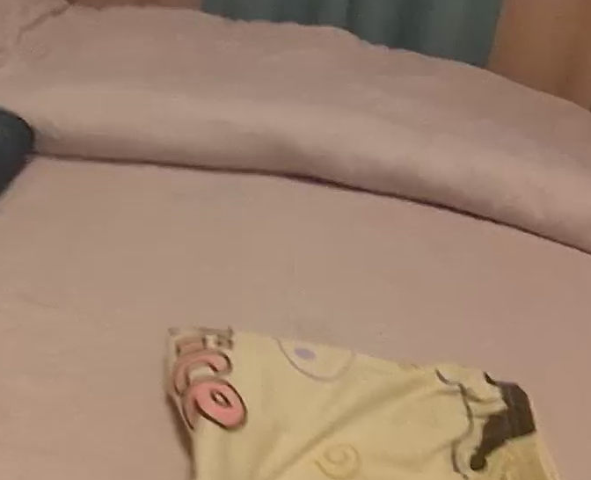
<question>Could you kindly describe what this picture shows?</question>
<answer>The picture shows a yellow fabric item with pink lettering and dark cartoon-like printing on a soft pinkish surface, with a long raised section of similar colour behind it and a teal area in the background.</answer>
<question>Say how much deeper the surface at column 244, row 171 sits than the surface at column 477, row 362.</question>
<answer>Approx. 10.5 inches</answer>
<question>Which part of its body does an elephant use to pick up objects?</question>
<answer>An elephant uses its trunk to pick up objects.</answer>
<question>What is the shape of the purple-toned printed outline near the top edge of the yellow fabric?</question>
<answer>It is a rounded, curved outline with a small purple spot inside it.</answer>
<question>What's the z-distance of the point @ column 345, row 120 from the camera?</question>
<answer>Approx. 26.8 inches</answer>
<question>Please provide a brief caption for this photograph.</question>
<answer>A yellow printed cloth item lies on a pale pink sofa or bed.</answer>
<question>Depth-wise, the surface at column 484, row 368 or the surface at column 495, row 302: which comes first?</question>
<answer>The surface at column 484, row 368</answer>
<question>How far does the camera sit from the surface at column 289, row 453?</question>
<answer>Approx. 10.8 inches</answer>
